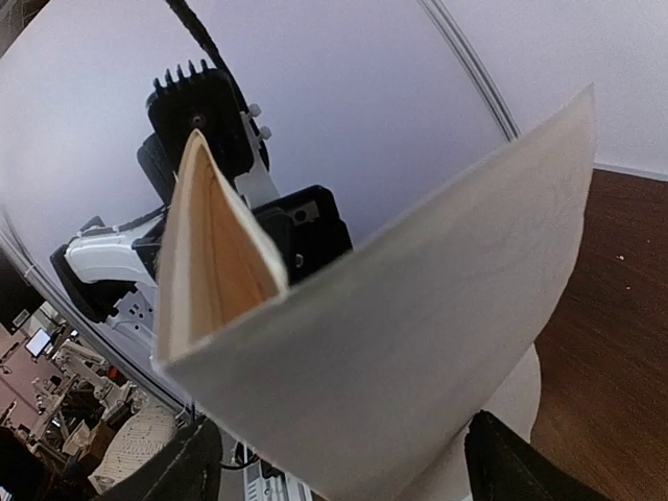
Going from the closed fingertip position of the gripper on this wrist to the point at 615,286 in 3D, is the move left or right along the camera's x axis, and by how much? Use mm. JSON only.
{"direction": "right", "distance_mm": 343}

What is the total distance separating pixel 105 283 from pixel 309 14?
58.3 centimetres

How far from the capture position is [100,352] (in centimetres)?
63.9

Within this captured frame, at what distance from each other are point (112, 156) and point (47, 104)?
192 millimetres

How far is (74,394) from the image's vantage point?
285.4 centimetres

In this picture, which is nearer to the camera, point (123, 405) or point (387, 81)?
point (387, 81)

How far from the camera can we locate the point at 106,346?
0.648m

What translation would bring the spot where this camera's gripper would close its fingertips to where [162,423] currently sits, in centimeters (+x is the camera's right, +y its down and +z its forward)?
(-42.1, 36.0, 60.7)

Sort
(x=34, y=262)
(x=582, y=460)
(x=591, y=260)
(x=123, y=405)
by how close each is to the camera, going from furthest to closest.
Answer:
(x=123, y=405)
(x=34, y=262)
(x=591, y=260)
(x=582, y=460)

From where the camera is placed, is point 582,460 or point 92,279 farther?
point 92,279

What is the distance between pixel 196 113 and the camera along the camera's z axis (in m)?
0.127

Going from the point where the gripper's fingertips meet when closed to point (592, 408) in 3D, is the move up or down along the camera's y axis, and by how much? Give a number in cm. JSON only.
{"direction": "down", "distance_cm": 10.8}

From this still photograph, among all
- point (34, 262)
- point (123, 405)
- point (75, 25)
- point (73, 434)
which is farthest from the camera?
point (73, 434)

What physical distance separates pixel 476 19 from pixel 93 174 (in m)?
0.803

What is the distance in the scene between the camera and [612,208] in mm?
434

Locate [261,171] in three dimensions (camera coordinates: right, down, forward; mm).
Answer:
(-36, -36, 160)

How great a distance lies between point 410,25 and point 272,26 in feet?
0.928

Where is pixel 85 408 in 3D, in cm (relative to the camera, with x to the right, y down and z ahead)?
(-274.7, 173.4, 287.4)

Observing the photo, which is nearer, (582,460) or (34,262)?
(582,460)

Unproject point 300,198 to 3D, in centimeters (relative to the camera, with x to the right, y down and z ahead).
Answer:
(-2.0, -2.6, 18.3)

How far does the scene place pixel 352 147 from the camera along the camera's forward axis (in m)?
0.667

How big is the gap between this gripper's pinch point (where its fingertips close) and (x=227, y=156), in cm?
11.9

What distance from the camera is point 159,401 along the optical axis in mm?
711

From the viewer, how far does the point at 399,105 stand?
2.188 feet

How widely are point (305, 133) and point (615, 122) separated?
0.560 meters

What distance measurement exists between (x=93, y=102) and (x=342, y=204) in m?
0.535

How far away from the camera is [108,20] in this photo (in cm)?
47.8
